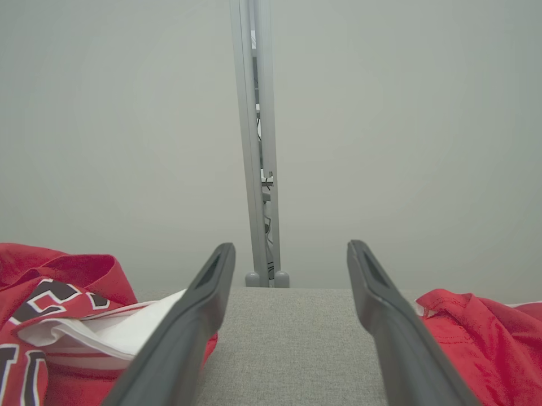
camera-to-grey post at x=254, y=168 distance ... 0.649 meters
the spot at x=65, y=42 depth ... 0.607 meters
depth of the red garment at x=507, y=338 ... 0.228 meters
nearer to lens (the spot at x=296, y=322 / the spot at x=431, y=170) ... the spot at x=296, y=322
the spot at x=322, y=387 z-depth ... 0.246 meters
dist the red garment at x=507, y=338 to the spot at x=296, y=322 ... 0.209 meters
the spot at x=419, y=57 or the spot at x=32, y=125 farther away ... the spot at x=32, y=125
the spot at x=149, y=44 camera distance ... 0.590 meters
